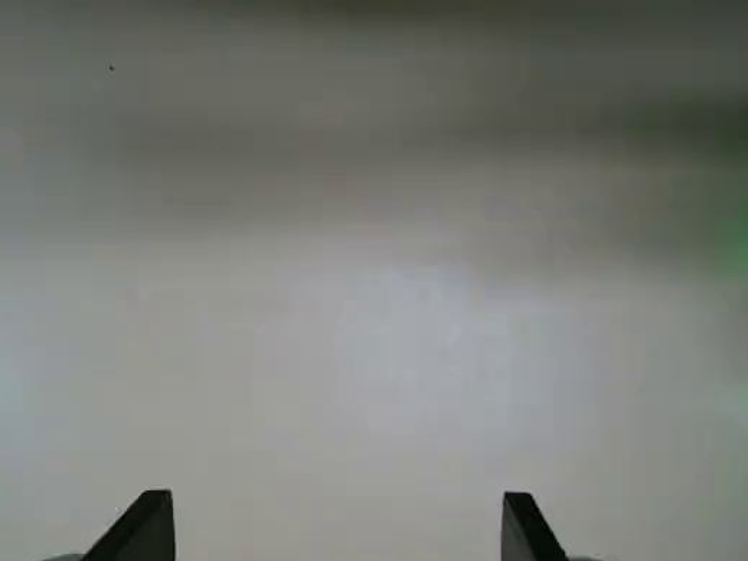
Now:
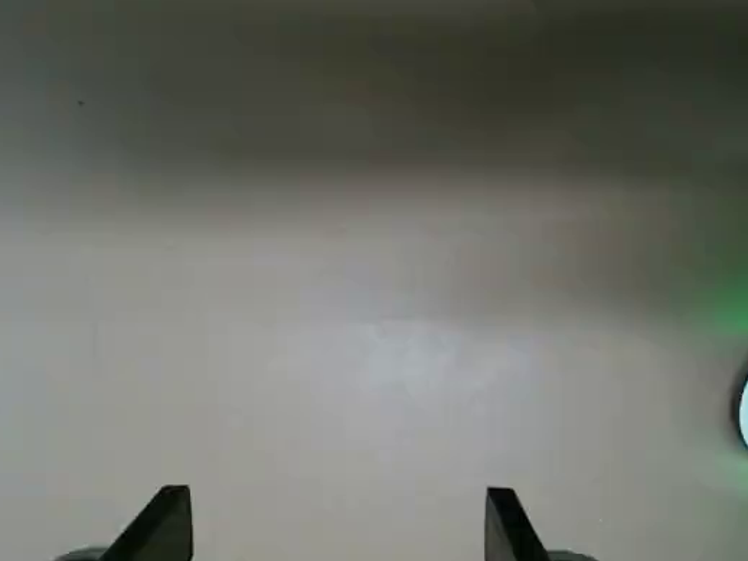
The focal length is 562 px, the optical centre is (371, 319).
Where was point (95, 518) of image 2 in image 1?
[139, 470]
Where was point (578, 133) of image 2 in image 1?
[585, 78]
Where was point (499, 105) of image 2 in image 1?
[505, 55]
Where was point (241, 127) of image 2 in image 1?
[259, 90]
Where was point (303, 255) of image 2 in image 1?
[323, 210]
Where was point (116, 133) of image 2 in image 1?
[143, 101]
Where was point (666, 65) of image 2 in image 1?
[670, 6]
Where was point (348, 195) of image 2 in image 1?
[363, 150]
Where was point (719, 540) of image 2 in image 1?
out of view
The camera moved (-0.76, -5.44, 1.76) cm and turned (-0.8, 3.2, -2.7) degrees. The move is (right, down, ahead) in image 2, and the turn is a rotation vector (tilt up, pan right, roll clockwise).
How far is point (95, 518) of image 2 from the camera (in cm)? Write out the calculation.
Match in image 1: (139, 470)
Lens distortion: small
Corrected for the turn = (139, 470) rotated by (0.8, -3.2, 2.7) degrees = (95, 453)
Parallax in y = 453 - 518 = -65 px
Pixels from centre = 453 - 319 = 134 px
Depth = (focal length * move down - pixels from centre * move ahead) / parallax = (562 * (-5.44) - 134 * 1.76) / (-65) = (-3057.28 - 235.84) / (-65) = -3293.12 / (-65) = 50.7 cm
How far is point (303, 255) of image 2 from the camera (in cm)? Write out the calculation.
Match in image 1: (323, 210)
Lens distortion: small
Corrected for the turn = (323, 210) rotated by (0.8, -3.2, 2.7) degrees = (296, 198)
Parallax in y = 198 - 255 = -57 px
Pixels from centre = 198 - 319 = -121 px
Depth = (focal length * move down - pixels from centre * move ahead) / parallax = (562 * (-5.44) - (-121) * 1.76) / (-57) = (-3057.28 - (-212.96)) / (-57) = -2844.32 / (-57) = 49.9 cm
